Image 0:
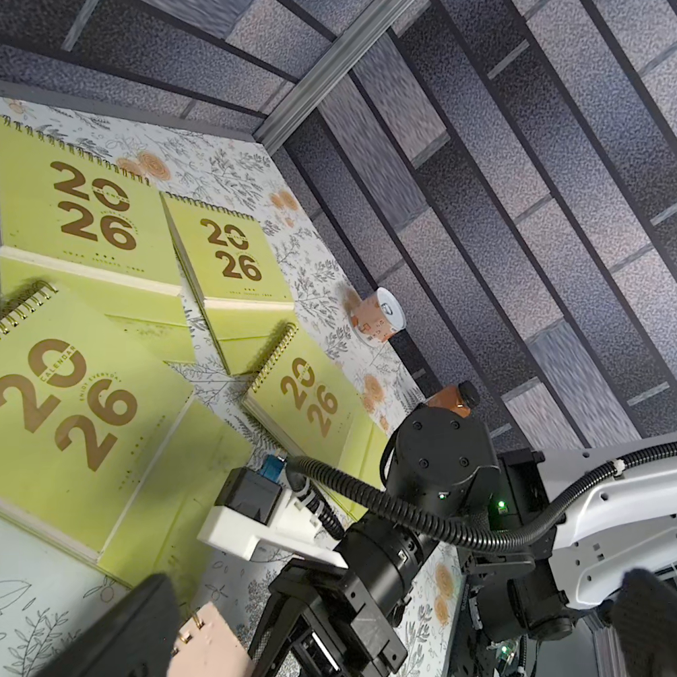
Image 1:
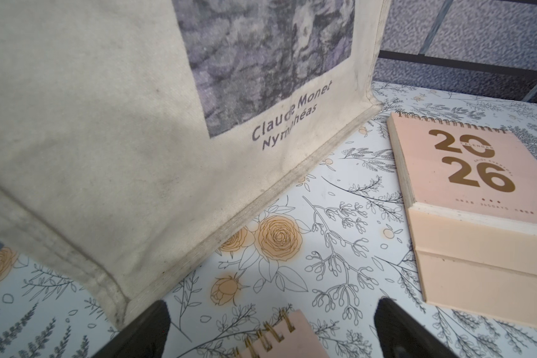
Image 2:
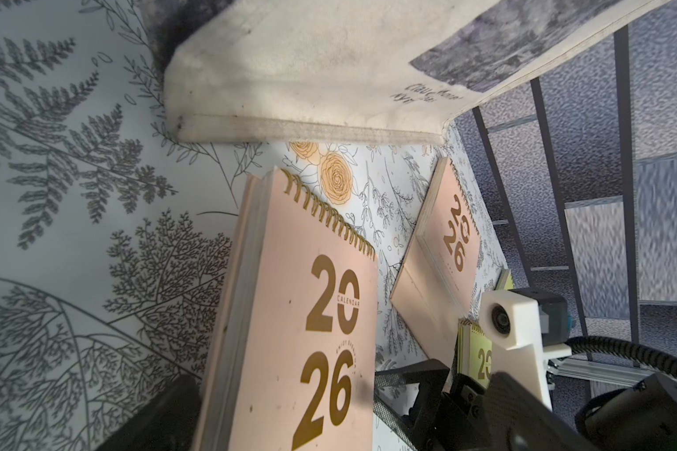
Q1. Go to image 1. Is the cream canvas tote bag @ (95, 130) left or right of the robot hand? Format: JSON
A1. {"result": "left"}

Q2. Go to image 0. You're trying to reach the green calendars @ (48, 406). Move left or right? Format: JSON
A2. {"result": "left"}

